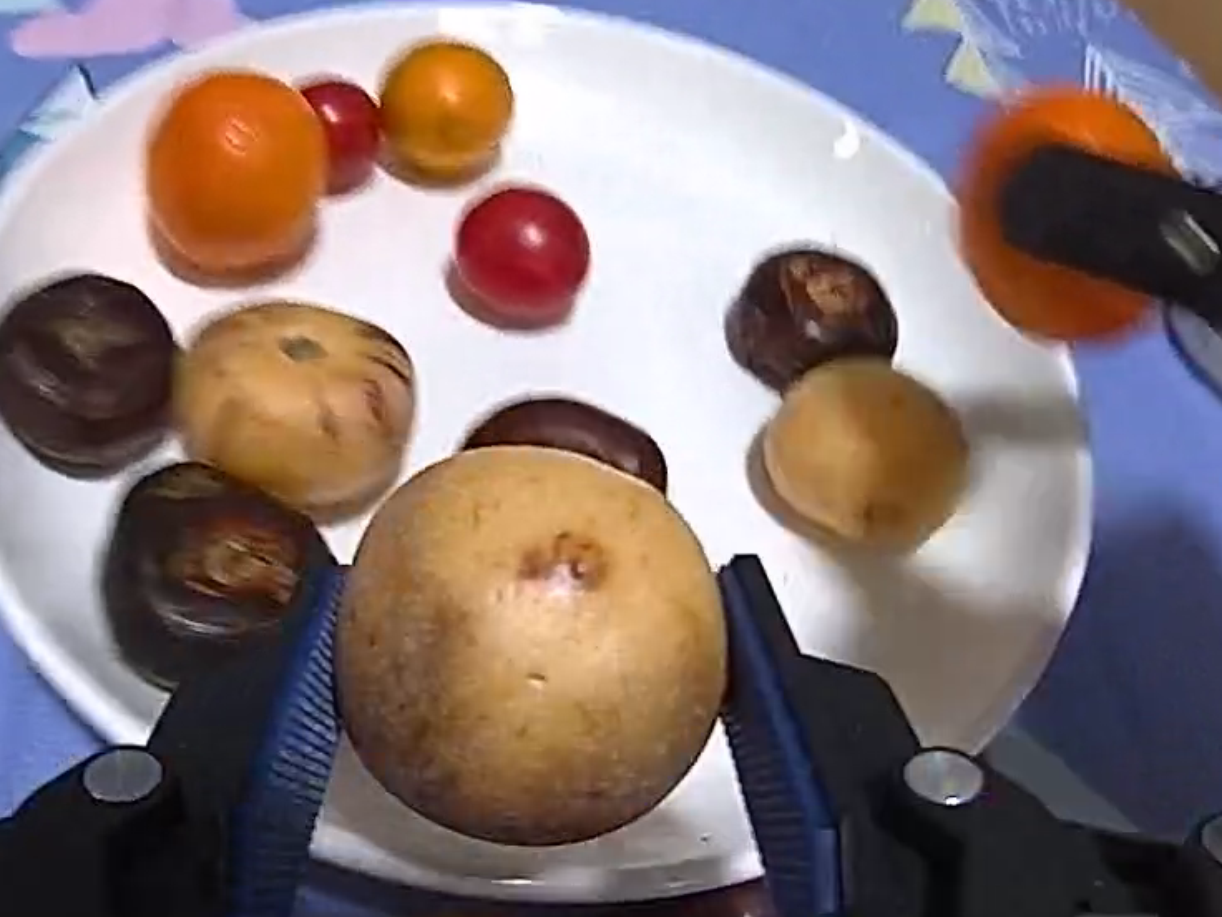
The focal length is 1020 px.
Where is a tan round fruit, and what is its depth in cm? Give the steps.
Location: (530, 605)
Edges: (337, 645), (724, 645)
Size in pixels = 724 - 337 = 387 px
Real size: about 4.1 cm
Depth = focal length * real size / size in pixels = 1020 * 4.1 / 387 = 10.8 cm
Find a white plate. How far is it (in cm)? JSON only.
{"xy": [688, 155], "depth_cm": 30.0}
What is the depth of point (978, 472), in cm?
22.1
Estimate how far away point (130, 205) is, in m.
0.24
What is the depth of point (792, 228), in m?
0.29
